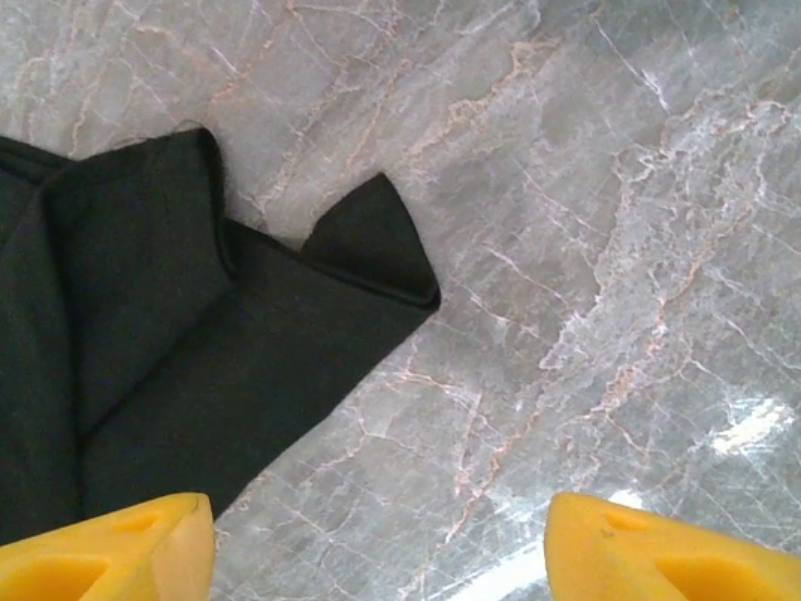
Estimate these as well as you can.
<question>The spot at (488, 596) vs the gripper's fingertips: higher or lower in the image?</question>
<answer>lower</answer>
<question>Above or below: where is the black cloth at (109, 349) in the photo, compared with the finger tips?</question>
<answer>above</answer>
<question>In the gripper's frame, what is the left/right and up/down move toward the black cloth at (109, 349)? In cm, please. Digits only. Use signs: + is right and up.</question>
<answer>[-8.7, -2.4]</answer>
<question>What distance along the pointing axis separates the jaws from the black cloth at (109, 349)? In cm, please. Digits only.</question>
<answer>9.3</answer>
